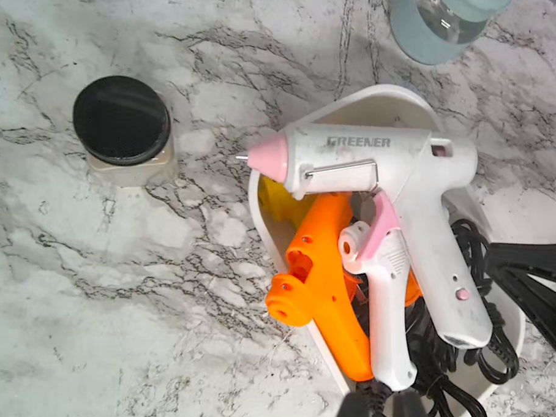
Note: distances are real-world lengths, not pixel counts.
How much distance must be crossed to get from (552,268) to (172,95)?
288mm

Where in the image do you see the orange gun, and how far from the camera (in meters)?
[320, 262], 0.261 meters

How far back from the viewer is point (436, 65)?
1.245 feet

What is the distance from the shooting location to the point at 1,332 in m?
0.315

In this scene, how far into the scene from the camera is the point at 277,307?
24.9 centimetres

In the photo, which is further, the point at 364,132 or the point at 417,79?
the point at 417,79

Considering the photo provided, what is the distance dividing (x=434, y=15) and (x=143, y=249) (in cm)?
28.2

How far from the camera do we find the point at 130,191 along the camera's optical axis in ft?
1.080

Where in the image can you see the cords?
(461, 414)

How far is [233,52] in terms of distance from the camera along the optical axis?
1.135ft

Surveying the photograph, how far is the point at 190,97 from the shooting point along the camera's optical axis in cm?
33.9

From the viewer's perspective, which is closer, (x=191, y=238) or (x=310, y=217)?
(x=310, y=217)

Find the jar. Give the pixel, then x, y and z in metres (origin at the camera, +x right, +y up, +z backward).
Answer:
[121, 132], at (-0.076, 0.037, -0.230)

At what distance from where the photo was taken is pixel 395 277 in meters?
0.266

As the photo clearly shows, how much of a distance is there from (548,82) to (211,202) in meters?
0.381

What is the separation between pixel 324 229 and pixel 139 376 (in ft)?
0.548

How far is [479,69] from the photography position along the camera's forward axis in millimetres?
388

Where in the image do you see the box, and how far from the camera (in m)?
(394, 106), 0.311 m

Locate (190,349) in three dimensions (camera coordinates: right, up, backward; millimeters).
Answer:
(-59, -96, -332)

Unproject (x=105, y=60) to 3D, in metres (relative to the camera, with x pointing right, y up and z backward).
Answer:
(-0.121, 0.102, -0.330)
